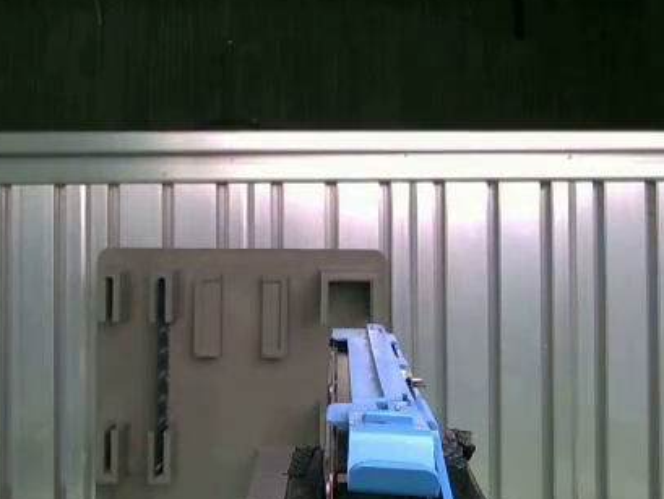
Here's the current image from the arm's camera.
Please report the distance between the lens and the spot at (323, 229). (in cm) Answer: 47.1 cm
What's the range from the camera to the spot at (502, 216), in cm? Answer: 47.3 cm
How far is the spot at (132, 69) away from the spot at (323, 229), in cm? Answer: 94.7 cm
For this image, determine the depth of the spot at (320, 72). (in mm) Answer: 1262 mm
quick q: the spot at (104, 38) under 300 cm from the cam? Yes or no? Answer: yes
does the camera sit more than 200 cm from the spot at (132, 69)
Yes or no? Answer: no
